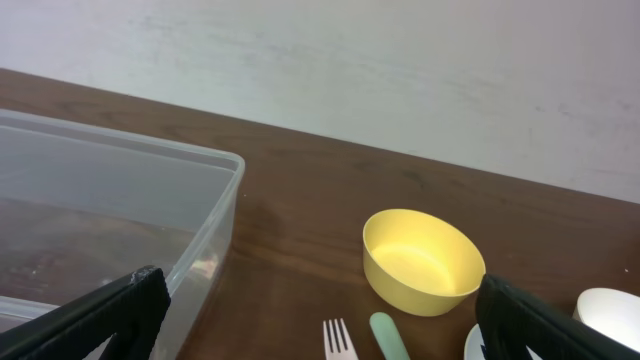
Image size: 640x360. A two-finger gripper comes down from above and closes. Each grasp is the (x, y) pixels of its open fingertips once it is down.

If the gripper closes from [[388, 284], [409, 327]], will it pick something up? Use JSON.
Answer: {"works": false, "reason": "slips"}

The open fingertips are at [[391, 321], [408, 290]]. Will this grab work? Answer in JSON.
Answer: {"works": true}

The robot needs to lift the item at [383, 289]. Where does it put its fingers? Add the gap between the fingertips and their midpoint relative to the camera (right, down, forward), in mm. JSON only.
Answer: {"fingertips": [[420, 340], [426, 289]], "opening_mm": 59, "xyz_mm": [97, 123, 296]}

